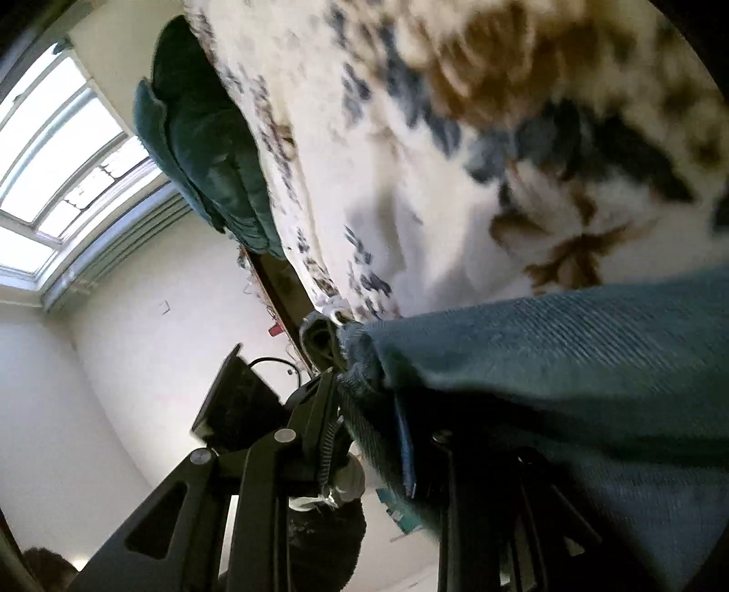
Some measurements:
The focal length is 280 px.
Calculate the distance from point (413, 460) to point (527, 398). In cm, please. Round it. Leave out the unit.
4
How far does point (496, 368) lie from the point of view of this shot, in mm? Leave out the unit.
75
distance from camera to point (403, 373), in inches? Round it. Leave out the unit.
4
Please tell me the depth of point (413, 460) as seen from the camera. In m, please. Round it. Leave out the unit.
0.08
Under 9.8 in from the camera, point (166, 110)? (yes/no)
No
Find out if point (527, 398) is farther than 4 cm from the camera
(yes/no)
Yes
